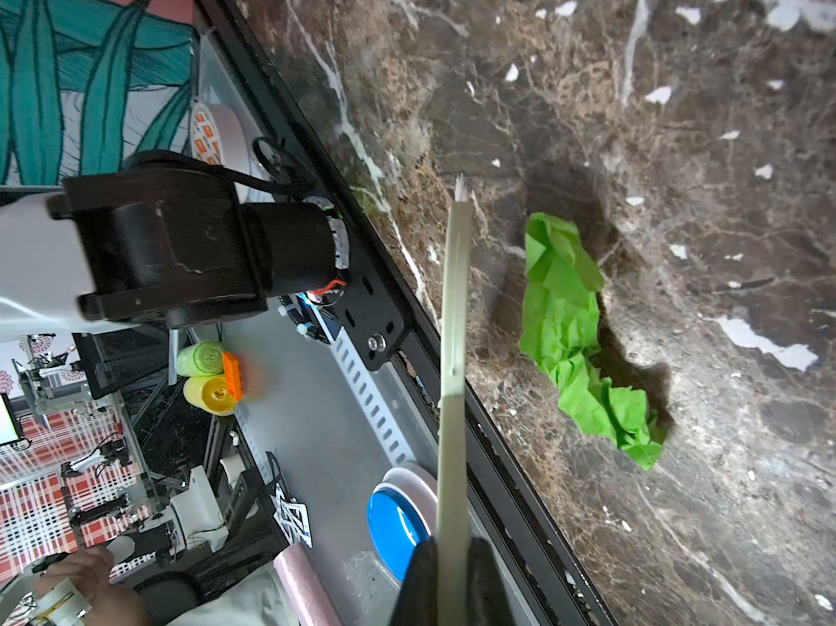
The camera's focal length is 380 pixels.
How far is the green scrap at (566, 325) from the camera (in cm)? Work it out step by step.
Actual size ≈ 10.0 cm
Opposite edges: (527, 220), (610, 440)
Apparent size = sqrt((610 - 527)^2 + (440 - 220)^2) = 235 px
Depth = focal length * actual size / apparent size = 380 * 10.0 / 235 = 16.2 cm
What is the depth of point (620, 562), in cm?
20.2
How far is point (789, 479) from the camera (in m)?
0.14
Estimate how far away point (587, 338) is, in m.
0.18
